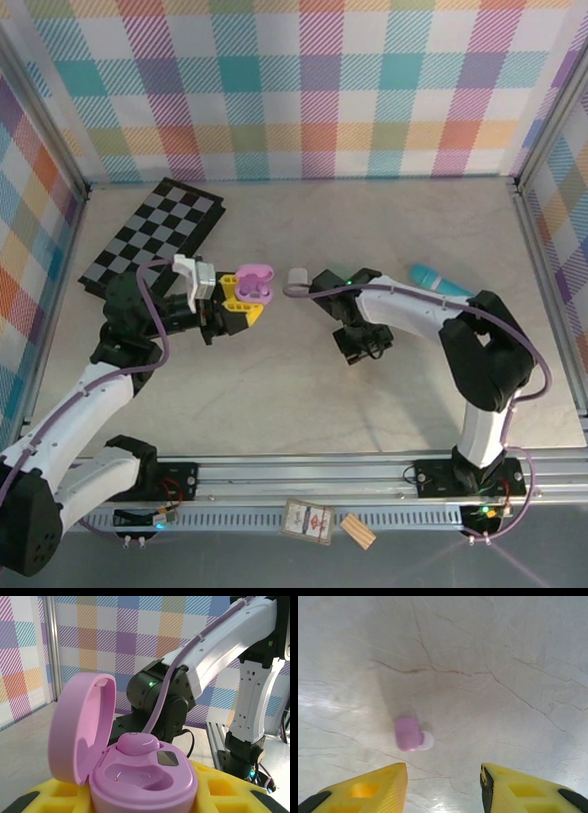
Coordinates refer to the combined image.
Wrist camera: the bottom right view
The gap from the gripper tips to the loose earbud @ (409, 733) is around 3.0 centimetres.
